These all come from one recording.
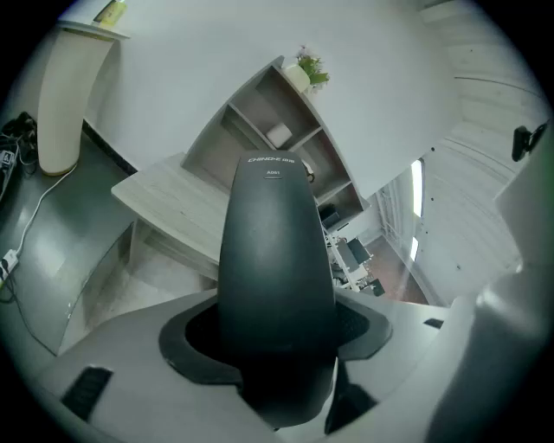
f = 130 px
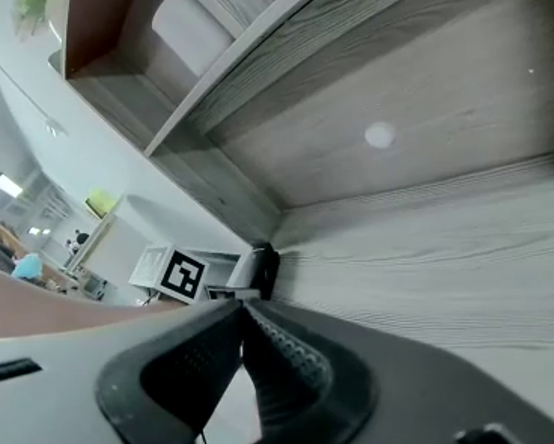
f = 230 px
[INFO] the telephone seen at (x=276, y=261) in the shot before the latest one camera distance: 80 millimetres
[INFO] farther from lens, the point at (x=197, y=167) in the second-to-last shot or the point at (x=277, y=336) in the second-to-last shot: the point at (x=197, y=167) in the second-to-last shot
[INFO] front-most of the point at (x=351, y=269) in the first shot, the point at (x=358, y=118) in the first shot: the point at (x=358, y=118) in the first shot
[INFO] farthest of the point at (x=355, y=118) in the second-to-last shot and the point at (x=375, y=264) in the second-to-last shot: the point at (x=375, y=264) in the second-to-last shot
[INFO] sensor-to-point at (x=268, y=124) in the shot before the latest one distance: 529 millimetres
